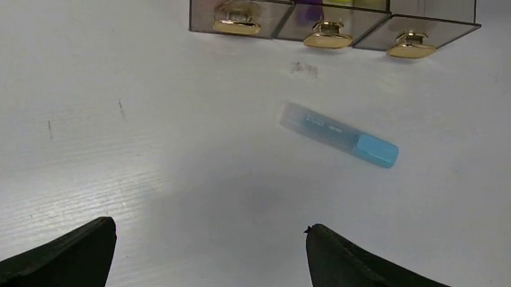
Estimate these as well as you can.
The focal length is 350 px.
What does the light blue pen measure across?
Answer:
0.9 inches
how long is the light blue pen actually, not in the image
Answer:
4.5 inches
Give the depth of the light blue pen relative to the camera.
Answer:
12.7 inches
